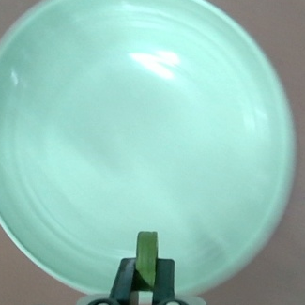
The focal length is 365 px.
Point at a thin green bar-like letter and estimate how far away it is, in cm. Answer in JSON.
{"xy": [147, 253], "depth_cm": 15.4}
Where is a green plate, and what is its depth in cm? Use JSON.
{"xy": [133, 114], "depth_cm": 23.8}
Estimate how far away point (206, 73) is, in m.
0.224
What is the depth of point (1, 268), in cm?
28.2
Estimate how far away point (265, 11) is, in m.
0.222
